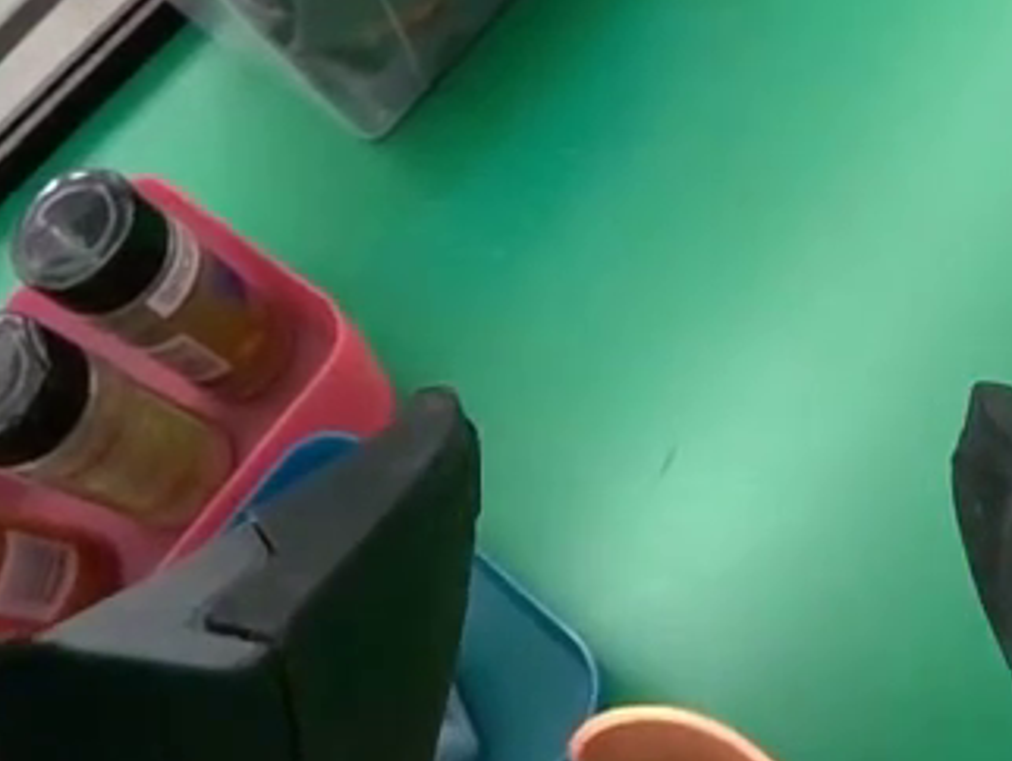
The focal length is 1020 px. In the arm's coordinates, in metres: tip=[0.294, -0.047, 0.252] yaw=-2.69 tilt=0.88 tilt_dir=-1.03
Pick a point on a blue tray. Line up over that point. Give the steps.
Blue tray: pixel (529, 680)
Going straight down, the gripper lands at: (747, 713)
Offset right in the image ≈ -0.071 m
Offset up in the image ≈ 0.011 m
Image right, in the arm's axes = (cos(yaw), sin(yaw)) = (cos(-2.69), sin(-2.69)) = (-0.900, -0.436)
Image up, in the arm's axes = (-sin(yaw), cos(yaw)) = (0.436, -0.900)
Move = offset right × image right + offset up × image up = -0.071 × (-0.900, -0.436) + 0.011 × (0.436, -0.900) = (0.069, 0.021) m
New position = tip + move = (0.294, -0.047) + (0.069, 0.021) = (0.363, -0.026) m
Length of the move = √(0.069² + 0.021²) = 0.072 m
Lined up to begin with (within 0.02 m)? 0.072 ≥ 0.02, so no
